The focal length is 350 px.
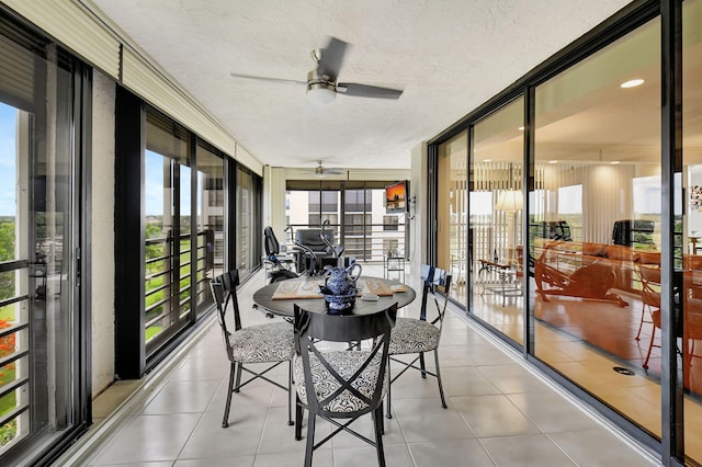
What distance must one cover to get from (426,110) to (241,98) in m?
1.98

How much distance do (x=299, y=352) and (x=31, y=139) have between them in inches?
66.4

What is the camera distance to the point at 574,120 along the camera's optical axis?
2.77 metres

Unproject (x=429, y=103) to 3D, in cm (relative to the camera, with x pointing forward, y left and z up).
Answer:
(372, -83, 137)

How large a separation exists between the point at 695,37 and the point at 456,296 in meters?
3.51

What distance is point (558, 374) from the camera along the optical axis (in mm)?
2604

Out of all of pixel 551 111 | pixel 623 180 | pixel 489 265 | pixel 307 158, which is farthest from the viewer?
pixel 307 158

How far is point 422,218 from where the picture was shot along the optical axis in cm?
574

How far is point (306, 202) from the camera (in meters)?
9.16

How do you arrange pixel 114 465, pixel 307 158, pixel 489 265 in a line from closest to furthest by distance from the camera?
pixel 114 465
pixel 489 265
pixel 307 158

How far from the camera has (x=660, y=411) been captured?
6.23ft

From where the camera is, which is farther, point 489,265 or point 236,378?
point 489,265

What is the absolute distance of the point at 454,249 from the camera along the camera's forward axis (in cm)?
484

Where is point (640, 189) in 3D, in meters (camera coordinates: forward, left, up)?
(2.08, -1.71, 0.26)

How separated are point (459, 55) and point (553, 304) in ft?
7.18

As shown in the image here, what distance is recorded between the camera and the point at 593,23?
2.15 m

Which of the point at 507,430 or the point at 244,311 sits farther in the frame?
the point at 244,311

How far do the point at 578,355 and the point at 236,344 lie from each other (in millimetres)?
2641

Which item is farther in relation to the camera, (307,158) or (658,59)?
(307,158)

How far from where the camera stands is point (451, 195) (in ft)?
16.4

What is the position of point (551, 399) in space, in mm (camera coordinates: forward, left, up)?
(2377, -1350, -1121)

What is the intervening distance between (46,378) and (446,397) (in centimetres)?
235

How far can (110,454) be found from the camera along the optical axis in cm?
183
